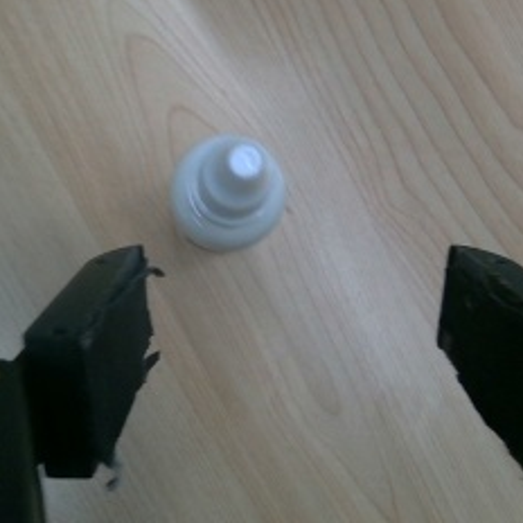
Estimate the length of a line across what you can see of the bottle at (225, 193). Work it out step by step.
Physical span ≈ 2.9 cm
Endpoints: (172, 193), (285, 193)
Apparent span = 285 - 172 = 113 px
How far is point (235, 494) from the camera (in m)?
0.175
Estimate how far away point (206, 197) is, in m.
0.110
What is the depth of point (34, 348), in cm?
6.7
